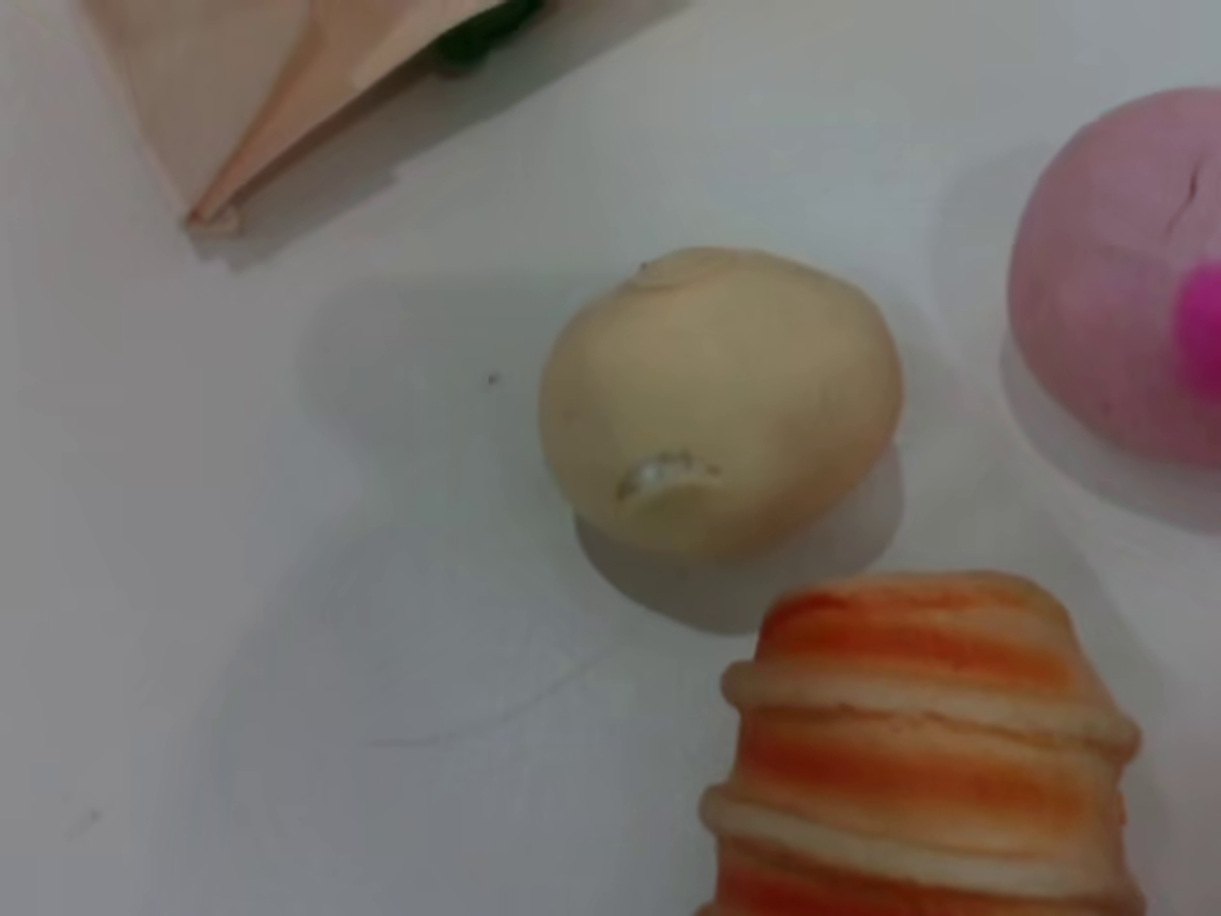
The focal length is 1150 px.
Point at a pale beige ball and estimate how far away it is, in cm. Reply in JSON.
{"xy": [720, 403], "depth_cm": 17.8}
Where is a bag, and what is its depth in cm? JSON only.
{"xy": [248, 86], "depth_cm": 25.2}
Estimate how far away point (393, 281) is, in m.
0.24
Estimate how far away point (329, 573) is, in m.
0.22
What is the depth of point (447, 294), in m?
0.24
